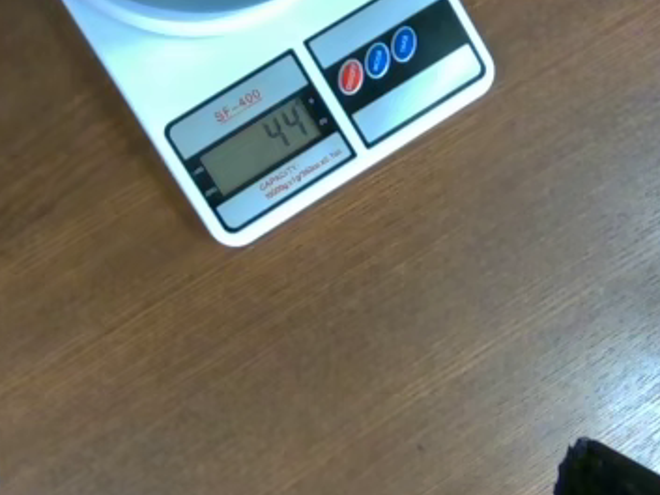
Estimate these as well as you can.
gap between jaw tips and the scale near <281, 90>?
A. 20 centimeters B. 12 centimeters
A. 20 centimeters
